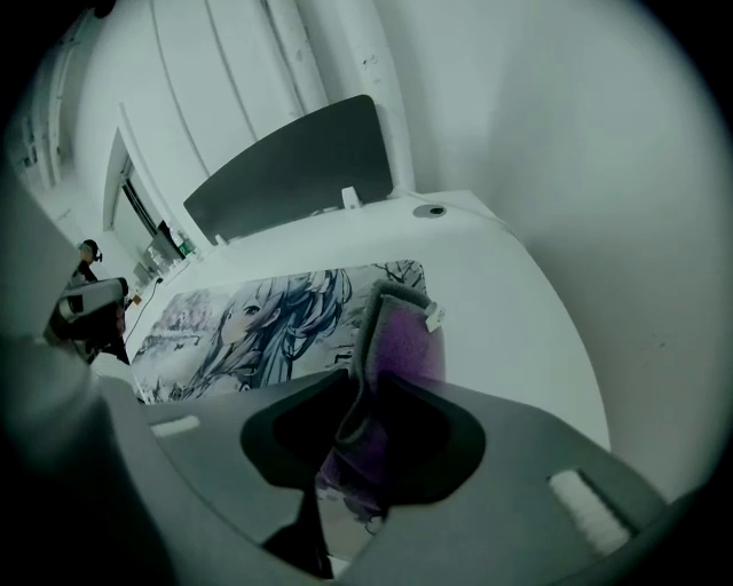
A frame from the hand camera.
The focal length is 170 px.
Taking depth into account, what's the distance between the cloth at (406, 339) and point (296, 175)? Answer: 480 mm
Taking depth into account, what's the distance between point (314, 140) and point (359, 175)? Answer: 136 mm
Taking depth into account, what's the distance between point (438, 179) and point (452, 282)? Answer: 404 mm
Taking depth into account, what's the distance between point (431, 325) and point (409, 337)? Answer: 18 mm
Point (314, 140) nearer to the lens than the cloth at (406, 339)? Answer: No
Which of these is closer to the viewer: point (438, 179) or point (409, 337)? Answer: Point (409, 337)
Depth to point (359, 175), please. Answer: 376 mm
